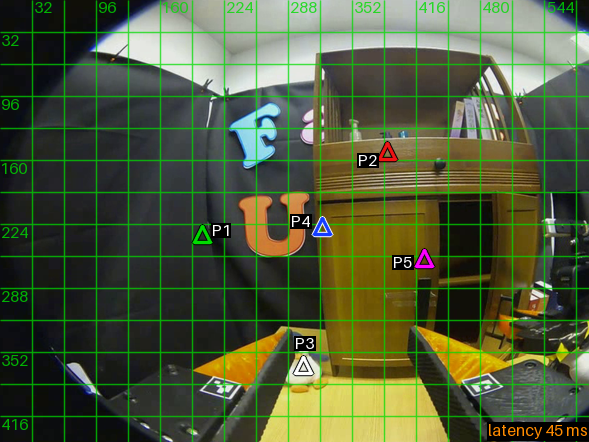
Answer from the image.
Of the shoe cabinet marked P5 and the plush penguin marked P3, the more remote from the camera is the plush penguin.
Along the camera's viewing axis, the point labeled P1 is 36.7 inches out.
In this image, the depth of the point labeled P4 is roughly 19.5 inches.
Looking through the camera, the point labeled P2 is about 17.3 inches away.
